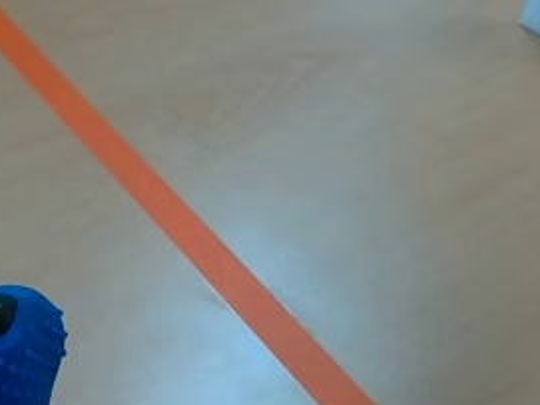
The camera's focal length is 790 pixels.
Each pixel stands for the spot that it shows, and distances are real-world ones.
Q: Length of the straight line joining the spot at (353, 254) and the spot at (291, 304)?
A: Looks like 4.4 centimeters.
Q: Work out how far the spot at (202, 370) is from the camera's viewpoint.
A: Approximately 33.4 centimeters.
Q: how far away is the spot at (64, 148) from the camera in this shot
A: Looks like 42.6 centimeters.
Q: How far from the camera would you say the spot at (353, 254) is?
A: Maybe 38.5 centimeters.
